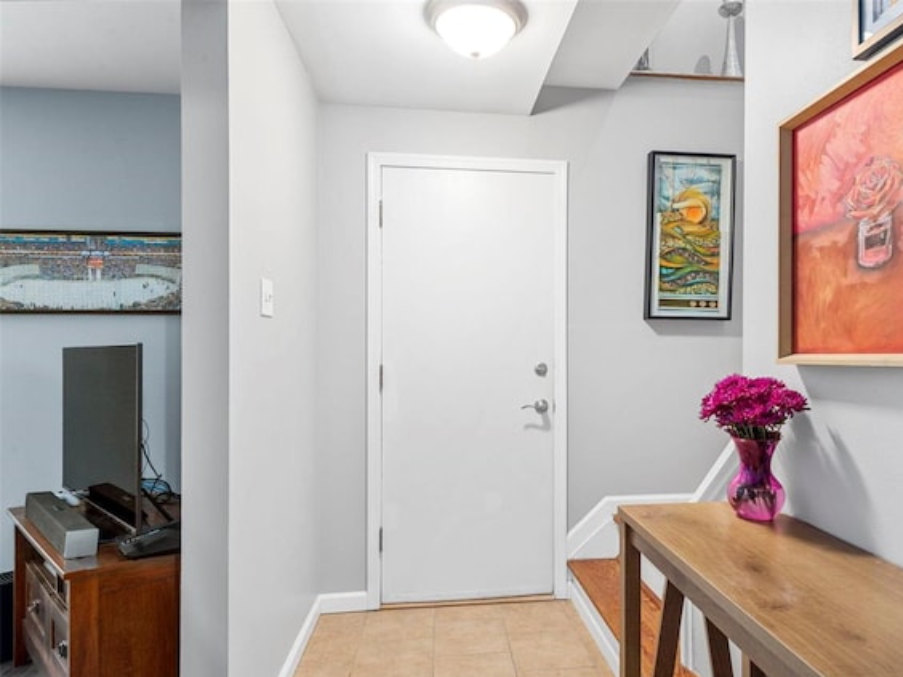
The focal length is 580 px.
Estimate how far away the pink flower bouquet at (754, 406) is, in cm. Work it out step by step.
Opposite edges: (701, 399), (810, 408)
Actual size ≈ 23.2 cm
Size in pixels = √((810 − 701)² + (408 − 399)²) = 109 px
Distance from the camera = focal length × actual size / size in pixels = 580 × 23.2 / 109 = 123.4 cm
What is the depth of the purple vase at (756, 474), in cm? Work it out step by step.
Opposite edges: (756, 438), (756, 522)
Actual size ≈ 18.1 cm
Size in pixels = 522 − 438 = 84 px
Distance from the camera = focal length × actual size / size in pixels = 580 × 18.1 / 84 = 125.0 cm
